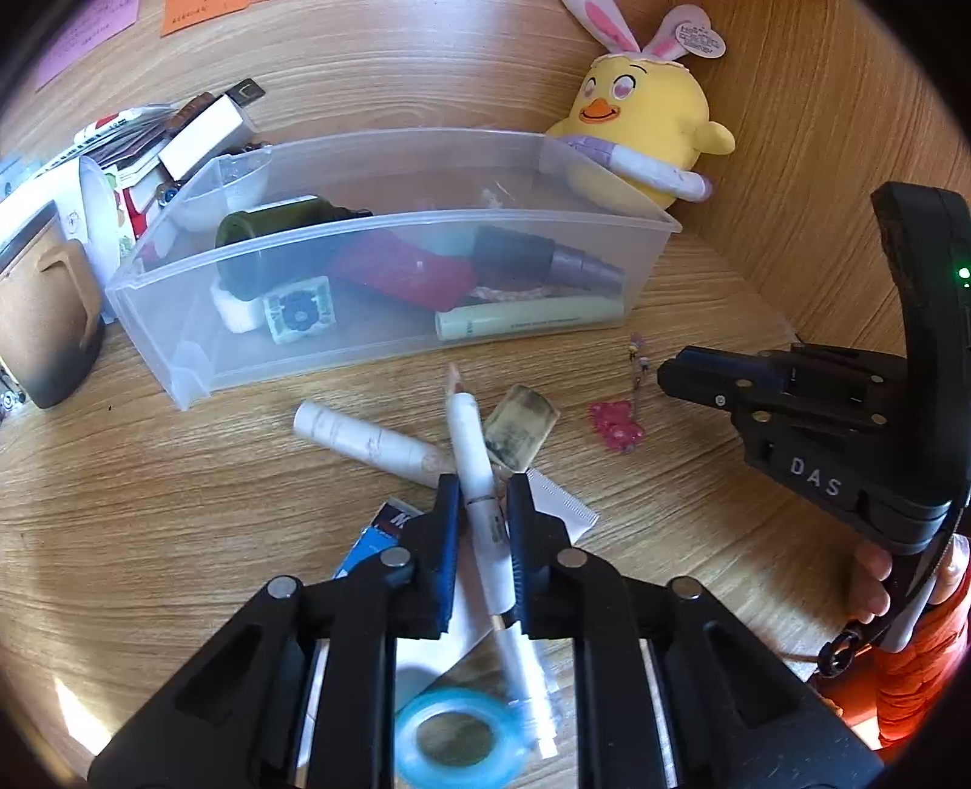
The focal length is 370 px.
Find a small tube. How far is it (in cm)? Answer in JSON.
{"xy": [402, 456], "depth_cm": 13.3}
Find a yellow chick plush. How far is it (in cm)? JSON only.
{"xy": [645, 105], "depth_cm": 22.1}
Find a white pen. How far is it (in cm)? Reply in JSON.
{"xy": [527, 680], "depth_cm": 8.7}
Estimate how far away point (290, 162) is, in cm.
19.6
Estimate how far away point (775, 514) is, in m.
0.141
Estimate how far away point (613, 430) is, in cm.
15.8
